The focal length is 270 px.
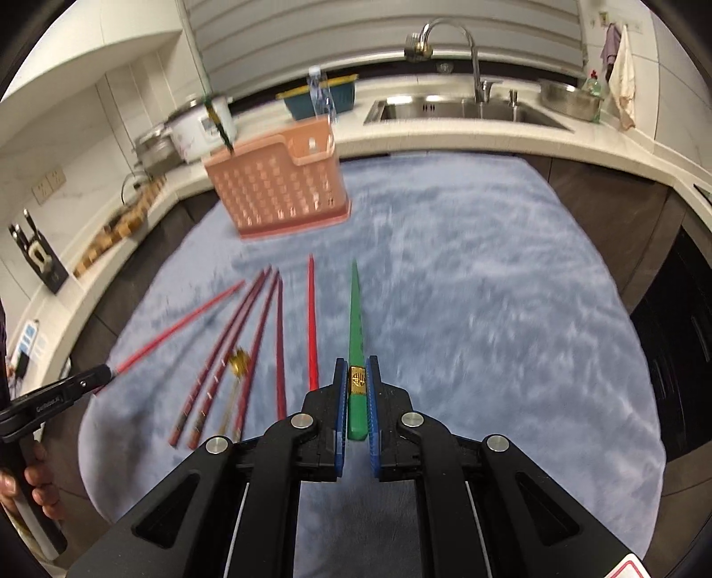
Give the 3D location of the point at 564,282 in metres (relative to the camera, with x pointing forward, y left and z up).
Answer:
(0.224, -0.211, 0.016)

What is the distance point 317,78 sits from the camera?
551 millimetres

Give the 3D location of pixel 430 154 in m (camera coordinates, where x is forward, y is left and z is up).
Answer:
(0.495, -0.149, 0.297)

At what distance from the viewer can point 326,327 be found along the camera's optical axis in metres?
0.258

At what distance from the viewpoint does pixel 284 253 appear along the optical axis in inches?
13.96

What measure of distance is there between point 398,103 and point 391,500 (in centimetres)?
108.0

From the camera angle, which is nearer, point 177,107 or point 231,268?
point 231,268

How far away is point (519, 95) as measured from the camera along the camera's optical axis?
28.21 inches

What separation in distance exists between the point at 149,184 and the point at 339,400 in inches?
42.75

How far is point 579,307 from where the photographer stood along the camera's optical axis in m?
0.203

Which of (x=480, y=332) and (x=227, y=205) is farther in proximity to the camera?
(x=227, y=205)

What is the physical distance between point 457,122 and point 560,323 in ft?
1.730

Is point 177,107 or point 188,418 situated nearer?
point 188,418

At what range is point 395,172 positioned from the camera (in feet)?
1.499

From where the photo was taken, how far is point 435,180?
1.323 ft

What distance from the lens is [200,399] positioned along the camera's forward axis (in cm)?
22.9

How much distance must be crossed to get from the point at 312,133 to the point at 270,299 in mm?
237

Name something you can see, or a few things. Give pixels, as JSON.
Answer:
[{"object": "green chopstick", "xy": [356, 311]}]
